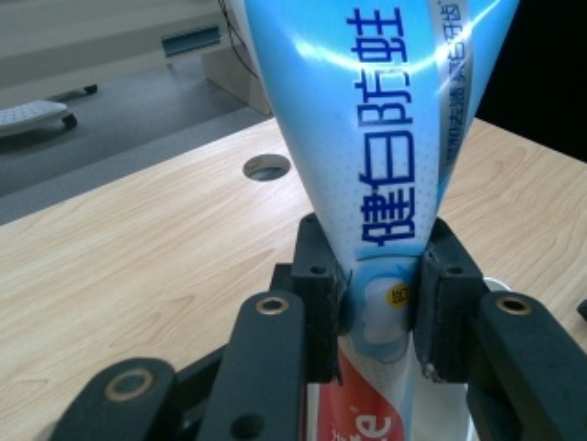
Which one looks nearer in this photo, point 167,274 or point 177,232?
point 167,274

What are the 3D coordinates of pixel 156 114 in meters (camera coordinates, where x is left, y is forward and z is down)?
(0.614, 1.863, -0.479)

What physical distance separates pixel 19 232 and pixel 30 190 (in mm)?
1307

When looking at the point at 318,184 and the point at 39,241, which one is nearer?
the point at 318,184

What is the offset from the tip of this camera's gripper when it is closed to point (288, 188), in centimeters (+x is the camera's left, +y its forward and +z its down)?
(2.3, 28.1, -3.9)

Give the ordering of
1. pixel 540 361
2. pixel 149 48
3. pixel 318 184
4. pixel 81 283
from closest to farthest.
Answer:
pixel 540 361 < pixel 318 184 < pixel 81 283 < pixel 149 48

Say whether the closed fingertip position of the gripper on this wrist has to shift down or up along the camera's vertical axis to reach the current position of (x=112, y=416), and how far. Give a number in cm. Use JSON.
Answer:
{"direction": "down", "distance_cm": 1.8}

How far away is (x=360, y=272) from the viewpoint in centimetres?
8.5

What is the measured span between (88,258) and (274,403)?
333 millimetres

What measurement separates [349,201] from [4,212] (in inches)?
64.10

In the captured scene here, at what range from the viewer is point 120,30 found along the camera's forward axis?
1307 mm

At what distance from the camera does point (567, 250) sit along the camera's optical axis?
0.302 m

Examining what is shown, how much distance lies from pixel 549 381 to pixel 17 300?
1.169 ft

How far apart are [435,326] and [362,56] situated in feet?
0.177

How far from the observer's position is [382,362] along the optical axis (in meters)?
0.091

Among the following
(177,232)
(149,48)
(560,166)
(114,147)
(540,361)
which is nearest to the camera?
(540,361)

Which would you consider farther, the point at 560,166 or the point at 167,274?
the point at 560,166

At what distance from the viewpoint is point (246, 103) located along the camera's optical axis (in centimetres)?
189.1

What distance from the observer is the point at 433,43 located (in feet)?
0.239

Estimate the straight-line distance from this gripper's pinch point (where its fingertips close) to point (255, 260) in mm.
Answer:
219

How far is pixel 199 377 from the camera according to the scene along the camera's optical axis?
6.9cm

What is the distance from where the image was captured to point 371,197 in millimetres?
79

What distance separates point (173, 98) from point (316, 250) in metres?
2.076

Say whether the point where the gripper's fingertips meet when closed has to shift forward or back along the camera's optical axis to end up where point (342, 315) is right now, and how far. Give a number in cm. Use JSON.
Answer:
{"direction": "back", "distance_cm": 2.1}

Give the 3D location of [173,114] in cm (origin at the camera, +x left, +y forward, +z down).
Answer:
(53.9, 185.6, -47.8)

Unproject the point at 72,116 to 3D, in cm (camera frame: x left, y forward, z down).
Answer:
(95.4, 181.1, -45.1)

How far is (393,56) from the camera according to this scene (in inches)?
2.86
